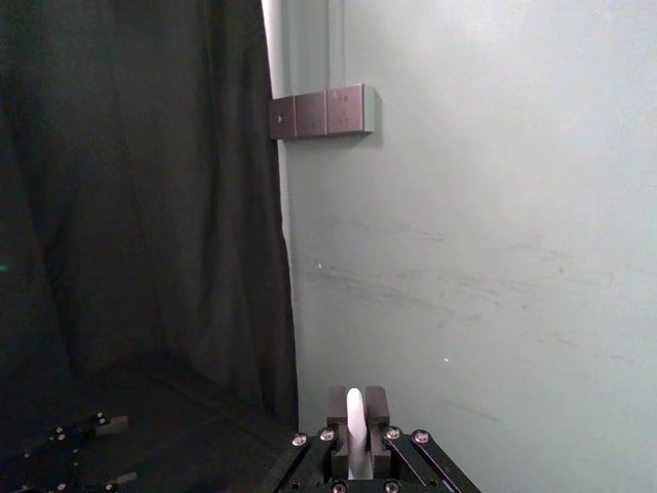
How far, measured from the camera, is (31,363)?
0.77 m

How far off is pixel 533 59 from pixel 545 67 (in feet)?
0.07

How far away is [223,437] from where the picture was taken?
0.63 meters

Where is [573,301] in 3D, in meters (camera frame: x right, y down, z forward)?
(0.380, 0.084, 0.622)

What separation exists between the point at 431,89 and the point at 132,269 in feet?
2.29

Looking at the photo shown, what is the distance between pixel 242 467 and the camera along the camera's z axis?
1.857 feet

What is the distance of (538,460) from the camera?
2.302 feet

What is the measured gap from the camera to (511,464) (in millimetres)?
735

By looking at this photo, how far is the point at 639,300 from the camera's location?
1.861 ft

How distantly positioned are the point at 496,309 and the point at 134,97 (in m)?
0.79

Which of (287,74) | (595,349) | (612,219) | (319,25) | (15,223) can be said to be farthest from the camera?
(287,74)

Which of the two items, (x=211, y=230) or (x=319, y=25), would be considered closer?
(x=319, y=25)

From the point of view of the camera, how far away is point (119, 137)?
31.03 inches

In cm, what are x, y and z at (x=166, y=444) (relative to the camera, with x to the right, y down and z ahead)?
(-24.8, 30.4, 61.9)

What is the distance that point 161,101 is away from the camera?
818 millimetres

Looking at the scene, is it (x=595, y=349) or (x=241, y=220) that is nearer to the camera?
(x=595, y=349)

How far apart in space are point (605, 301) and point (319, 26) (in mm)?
719

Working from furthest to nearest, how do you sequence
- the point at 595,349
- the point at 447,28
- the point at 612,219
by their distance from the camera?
the point at 447,28, the point at 595,349, the point at 612,219

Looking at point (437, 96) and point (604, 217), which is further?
point (437, 96)

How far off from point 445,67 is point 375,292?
1.476ft

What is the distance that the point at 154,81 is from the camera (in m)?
0.80

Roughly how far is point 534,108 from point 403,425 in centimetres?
67.1

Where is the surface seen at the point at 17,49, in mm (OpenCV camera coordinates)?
(-516, -329, 668)
